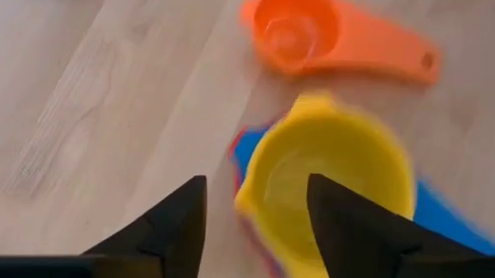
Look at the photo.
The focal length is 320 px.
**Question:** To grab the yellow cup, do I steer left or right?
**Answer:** right

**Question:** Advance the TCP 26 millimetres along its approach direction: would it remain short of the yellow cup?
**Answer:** yes

